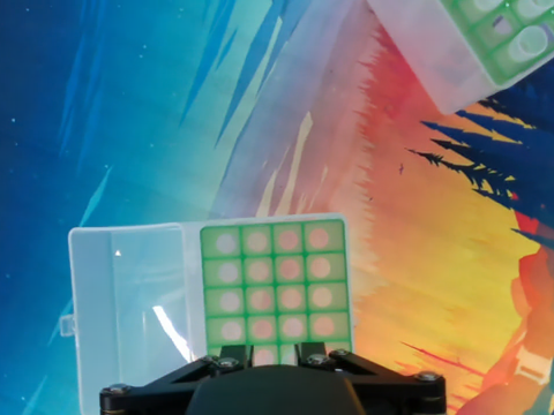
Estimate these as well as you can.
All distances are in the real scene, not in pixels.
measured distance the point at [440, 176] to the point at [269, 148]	141 millimetres
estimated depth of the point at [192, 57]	435 millimetres
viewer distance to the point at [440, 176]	424 millimetres
